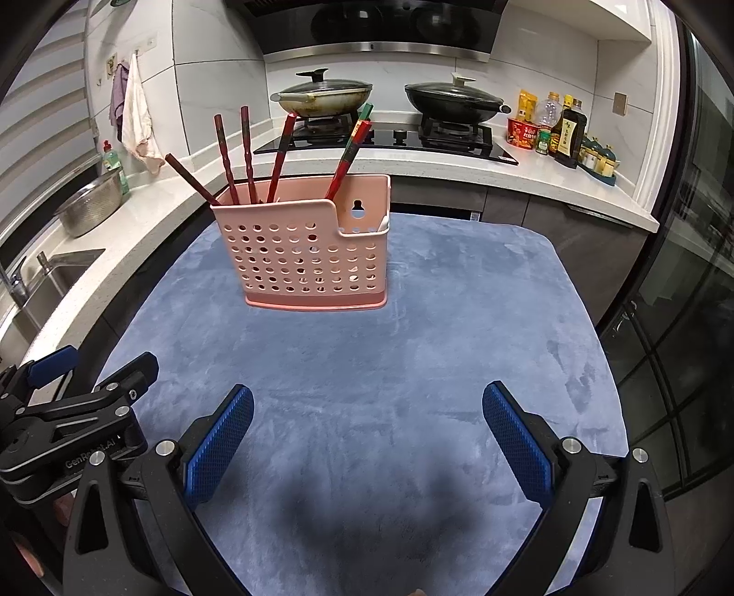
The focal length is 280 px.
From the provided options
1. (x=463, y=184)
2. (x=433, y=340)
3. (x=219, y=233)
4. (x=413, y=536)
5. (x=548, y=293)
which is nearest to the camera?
(x=413, y=536)

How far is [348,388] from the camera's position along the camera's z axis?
0.27 m

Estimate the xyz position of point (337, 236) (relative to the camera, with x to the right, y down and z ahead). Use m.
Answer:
(-0.030, -0.069, 0.268)

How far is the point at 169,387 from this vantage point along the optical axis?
26.4cm

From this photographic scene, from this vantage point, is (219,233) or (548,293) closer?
(548,293)

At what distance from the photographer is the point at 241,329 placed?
32.3 centimetres

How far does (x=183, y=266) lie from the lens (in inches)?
16.32

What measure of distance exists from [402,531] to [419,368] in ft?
0.54

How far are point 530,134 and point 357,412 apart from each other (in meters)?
1.09

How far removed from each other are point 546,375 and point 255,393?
31.6 cm

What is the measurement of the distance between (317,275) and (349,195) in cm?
9.5

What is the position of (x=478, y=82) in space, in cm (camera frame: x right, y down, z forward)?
(43.8, -90.2, 80.4)

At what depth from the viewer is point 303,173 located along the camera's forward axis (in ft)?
2.08

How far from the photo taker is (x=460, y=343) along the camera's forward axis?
1.001ft

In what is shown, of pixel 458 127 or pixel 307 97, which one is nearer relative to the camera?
pixel 307 97

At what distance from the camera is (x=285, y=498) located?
19.6 cm

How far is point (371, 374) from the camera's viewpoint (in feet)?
0.93

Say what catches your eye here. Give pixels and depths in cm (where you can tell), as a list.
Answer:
- glass door [688,298]
- pink perforated utensil holder [312,257]: 28.6 cm
- blue cloth [367,349]: 30.4 cm
